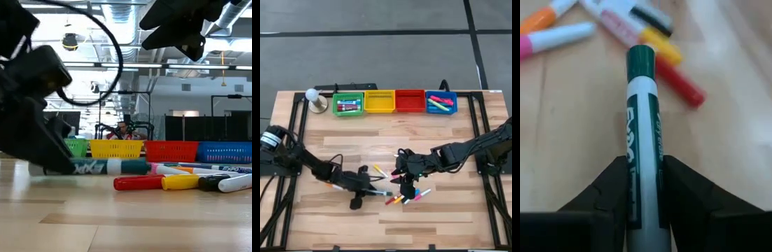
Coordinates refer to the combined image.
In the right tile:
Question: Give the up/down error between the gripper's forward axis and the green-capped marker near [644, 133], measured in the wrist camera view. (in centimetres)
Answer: Up by 1.8cm.

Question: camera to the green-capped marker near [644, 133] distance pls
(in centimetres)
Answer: Roughly 10.2cm.

